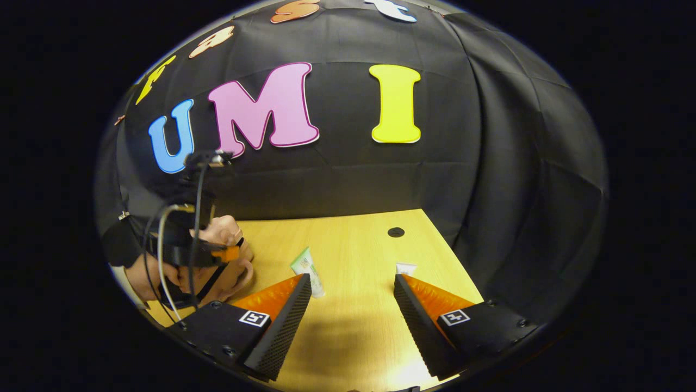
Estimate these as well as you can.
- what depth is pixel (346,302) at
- That's 0.319 meters.
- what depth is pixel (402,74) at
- That's 0.397 meters.
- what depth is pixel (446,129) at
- That's 0.505 meters.
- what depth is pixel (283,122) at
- That's 0.442 meters.
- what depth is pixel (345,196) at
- That's 0.614 meters.
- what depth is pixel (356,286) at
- That's 0.364 meters.
